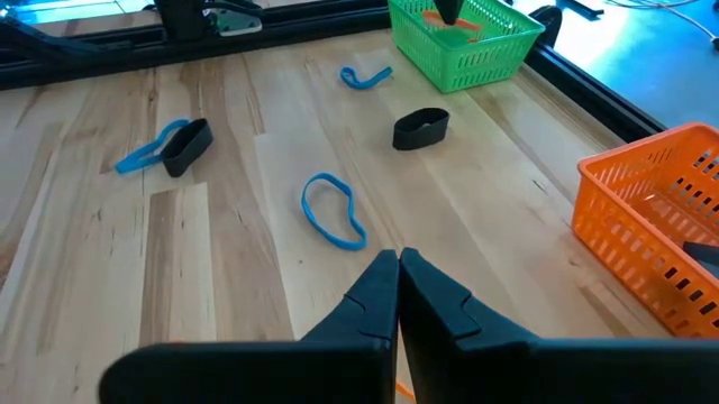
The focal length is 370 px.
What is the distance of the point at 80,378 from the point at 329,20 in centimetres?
43.8

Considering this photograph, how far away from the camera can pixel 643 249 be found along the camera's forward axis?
0.204 metres

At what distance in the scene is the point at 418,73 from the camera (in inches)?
16.06

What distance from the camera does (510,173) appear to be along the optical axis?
0.302 meters

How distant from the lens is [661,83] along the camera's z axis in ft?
6.332

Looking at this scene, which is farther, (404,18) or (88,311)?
(404,18)

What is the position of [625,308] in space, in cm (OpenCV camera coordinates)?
(15.9, 6.5, 22.3)

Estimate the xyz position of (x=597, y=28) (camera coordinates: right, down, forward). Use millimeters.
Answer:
(1523, -1151, 2386)

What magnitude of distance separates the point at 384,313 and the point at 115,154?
35.1 centimetres

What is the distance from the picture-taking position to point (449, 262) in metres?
0.247

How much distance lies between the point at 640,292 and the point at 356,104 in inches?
10.96

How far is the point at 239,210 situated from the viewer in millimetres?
279

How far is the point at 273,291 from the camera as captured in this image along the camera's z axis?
23.4 cm

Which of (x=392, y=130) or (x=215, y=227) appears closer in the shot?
(x=215, y=227)

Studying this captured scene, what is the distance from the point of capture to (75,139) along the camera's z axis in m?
0.340

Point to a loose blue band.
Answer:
[333,210]

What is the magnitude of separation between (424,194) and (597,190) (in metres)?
0.116

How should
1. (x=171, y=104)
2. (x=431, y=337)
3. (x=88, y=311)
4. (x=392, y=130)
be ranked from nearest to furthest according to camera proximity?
(x=431, y=337), (x=88, y=311), (x=392, y=130), (x=171, y=104)
